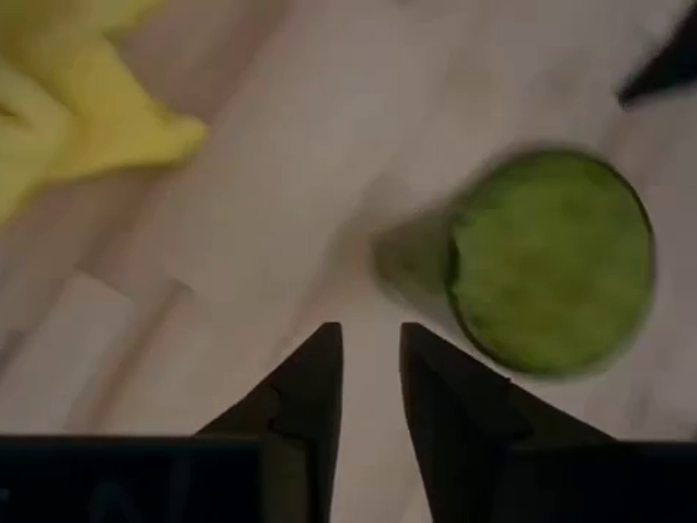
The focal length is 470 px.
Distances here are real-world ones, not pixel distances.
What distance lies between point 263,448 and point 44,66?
31.4 cm

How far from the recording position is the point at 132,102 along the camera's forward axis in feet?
0.914

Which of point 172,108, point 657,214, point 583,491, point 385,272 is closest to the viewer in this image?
point 583,491

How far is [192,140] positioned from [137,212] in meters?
0.061

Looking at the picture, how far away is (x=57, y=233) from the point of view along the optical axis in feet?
0.967

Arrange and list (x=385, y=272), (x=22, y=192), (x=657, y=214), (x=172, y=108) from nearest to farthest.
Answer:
1. (x=22, y=192)
2. (x=172, y=108)
3. (x=385, y=272)
4. (x=657, y=214)

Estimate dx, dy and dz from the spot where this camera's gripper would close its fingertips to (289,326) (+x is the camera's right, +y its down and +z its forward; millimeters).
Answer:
(-48, 26, 224)

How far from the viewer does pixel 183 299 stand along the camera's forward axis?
31.5 centimetres

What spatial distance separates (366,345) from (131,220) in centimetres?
18.6

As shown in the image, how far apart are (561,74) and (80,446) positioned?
17.34 inches

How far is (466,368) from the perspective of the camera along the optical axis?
0.263ft

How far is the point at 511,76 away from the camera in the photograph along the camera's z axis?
1.246ft

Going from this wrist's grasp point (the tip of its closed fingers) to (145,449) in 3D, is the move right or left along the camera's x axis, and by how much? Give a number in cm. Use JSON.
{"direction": "left", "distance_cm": 2.1}

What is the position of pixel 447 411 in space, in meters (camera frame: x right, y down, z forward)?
(0.015, 0.024, 0.074)

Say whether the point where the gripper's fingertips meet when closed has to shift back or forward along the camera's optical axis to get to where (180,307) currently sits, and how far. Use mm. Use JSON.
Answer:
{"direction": "forward", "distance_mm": 205}

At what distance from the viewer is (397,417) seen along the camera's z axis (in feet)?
1.161

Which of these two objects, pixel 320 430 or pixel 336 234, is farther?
pixel 336 234

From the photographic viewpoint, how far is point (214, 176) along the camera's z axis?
1.051ft

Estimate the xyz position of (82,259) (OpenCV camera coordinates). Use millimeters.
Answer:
(-174, -1, 299)

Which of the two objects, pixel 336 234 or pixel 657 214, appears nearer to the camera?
pixel 336 234

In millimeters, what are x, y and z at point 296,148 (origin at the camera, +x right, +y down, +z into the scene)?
(-37, -80, 335)

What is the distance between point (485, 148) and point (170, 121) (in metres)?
0.235

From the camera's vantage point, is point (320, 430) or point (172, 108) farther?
point (172, 108)

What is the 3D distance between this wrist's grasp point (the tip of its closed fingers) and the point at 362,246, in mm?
240

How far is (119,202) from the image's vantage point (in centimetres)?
30.4

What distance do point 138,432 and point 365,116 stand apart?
10.69 inches

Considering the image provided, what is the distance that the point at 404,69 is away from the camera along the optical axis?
357 mm
